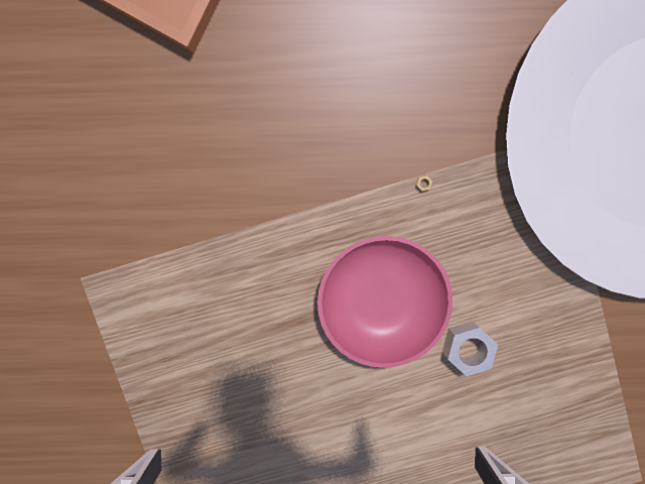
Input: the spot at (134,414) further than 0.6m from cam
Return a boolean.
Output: False
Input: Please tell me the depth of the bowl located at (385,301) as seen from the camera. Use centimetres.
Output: It's about 35.5cm away.
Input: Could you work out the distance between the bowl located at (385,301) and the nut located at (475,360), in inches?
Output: Around 3.1in, point to point.
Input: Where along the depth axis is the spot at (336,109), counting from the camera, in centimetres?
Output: Roughly 34.1cm.
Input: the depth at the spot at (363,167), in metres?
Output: Roughly 0.347m.
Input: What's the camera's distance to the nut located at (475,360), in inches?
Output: About 14.0in from the camera.
